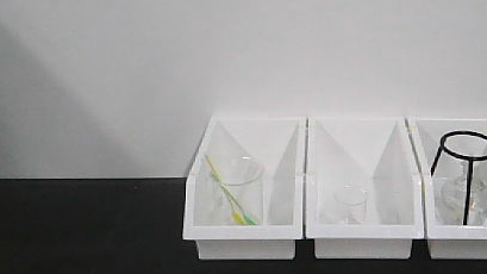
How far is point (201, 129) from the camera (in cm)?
94.4
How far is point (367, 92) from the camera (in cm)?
92.8
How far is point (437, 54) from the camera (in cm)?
89.9
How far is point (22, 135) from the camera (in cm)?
95.9
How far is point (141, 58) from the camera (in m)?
0.901
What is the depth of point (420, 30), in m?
0.883
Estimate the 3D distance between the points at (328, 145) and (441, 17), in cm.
27.0
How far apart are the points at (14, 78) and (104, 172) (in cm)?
20.3
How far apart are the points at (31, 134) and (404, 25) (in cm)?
62.7
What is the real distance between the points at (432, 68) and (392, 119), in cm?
10.4
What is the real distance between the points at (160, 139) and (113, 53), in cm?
15.7
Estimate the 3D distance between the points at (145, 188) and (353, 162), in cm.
34.2
